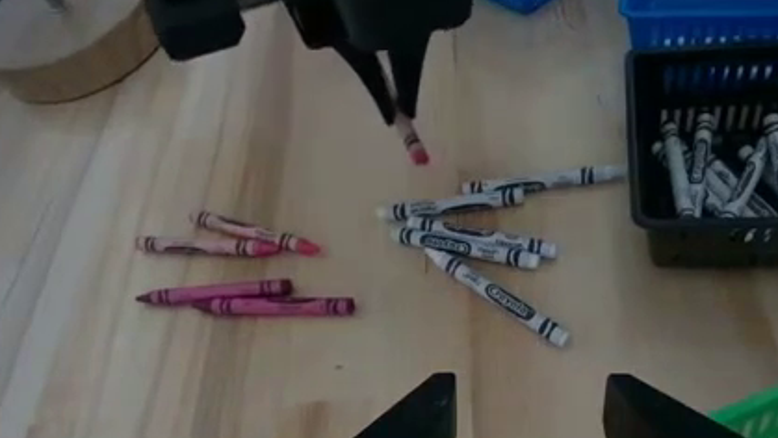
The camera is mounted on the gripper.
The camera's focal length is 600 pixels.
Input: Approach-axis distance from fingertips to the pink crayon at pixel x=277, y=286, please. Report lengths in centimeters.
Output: 20.3
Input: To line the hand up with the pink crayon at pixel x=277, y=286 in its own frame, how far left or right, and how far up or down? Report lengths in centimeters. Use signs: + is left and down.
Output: [11.8, 4.6]
